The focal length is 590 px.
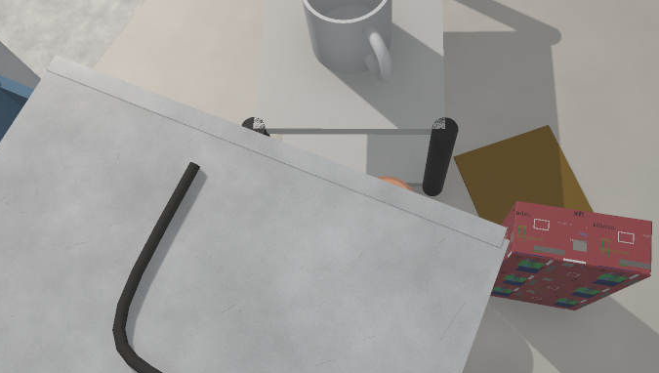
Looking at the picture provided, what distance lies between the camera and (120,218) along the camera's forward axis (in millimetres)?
346

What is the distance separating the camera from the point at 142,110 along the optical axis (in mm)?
368

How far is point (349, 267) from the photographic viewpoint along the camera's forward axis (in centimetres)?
32.4

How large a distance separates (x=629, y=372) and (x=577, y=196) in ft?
0.575

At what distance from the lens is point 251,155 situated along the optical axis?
0.352 m

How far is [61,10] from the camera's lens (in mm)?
1833

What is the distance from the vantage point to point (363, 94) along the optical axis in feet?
1.706

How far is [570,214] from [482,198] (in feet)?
0.636

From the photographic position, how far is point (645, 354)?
56.7 cm

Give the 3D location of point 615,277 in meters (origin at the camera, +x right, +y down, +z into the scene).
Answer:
(0.210, 0.067, 0.440)

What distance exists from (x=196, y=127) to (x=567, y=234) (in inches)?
10.69

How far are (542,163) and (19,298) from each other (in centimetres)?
51.0

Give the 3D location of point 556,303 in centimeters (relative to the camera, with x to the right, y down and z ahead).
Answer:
(21.5, 11.1, 56.9)

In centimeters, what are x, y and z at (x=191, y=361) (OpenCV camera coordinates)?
(-7.3, 9.3, 31.5)

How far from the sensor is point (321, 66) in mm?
533

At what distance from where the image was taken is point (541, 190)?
62.6 cm

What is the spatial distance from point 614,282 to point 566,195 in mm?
183
